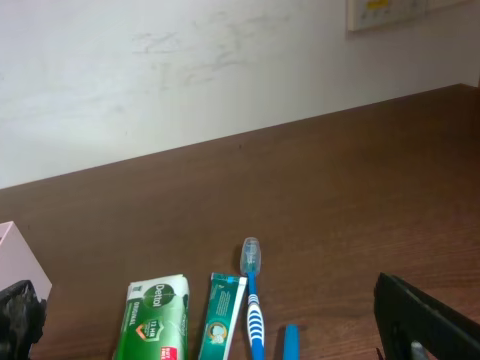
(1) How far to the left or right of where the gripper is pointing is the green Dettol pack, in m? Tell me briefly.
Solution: It's 0.031 meters left.
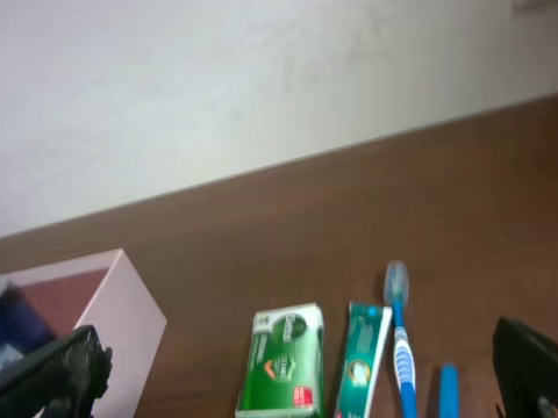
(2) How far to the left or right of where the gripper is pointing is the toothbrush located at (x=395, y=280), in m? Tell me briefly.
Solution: It's 0.091 meters right.
